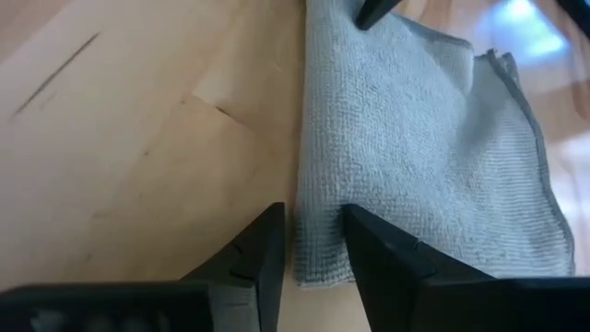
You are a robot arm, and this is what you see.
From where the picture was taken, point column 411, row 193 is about 13.9 cm away.
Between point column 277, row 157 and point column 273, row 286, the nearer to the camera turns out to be point column 273, row 286.
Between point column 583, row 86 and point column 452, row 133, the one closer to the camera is point column 452, row 133.
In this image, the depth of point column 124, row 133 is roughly 9.6 cm.
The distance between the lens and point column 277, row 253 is 8.4 cm.
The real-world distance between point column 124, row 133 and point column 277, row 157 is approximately 5.6 cm.
